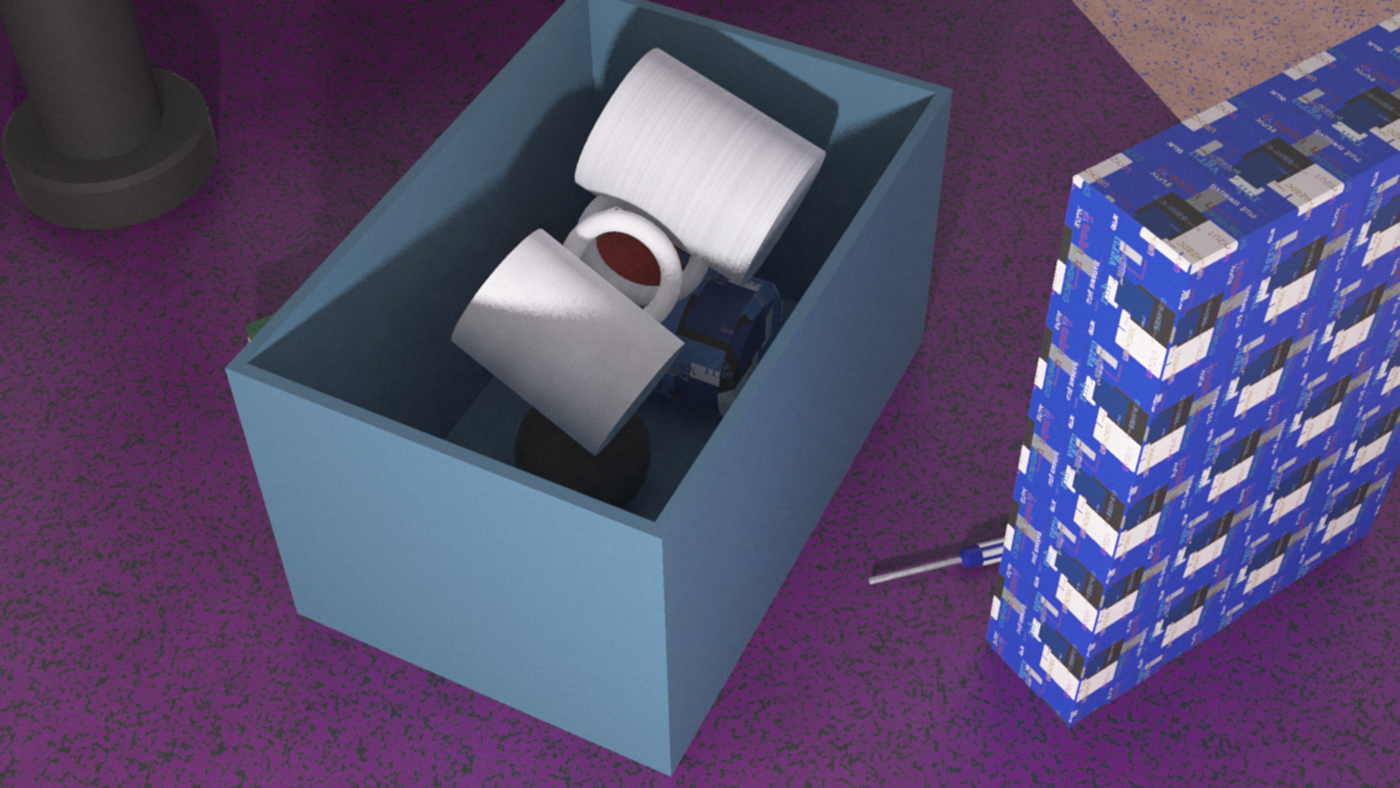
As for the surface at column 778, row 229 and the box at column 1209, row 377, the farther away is the surface at column 778, row 229.
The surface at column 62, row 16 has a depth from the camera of 0.957 m.
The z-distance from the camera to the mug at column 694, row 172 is 0.821 m.
